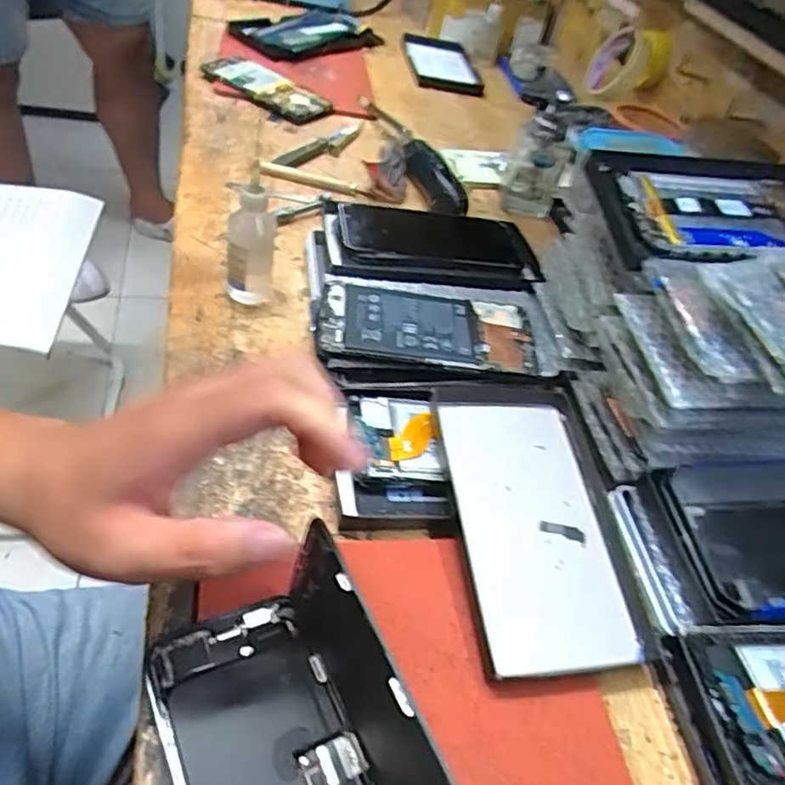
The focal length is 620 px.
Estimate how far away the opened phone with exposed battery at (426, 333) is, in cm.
47.1
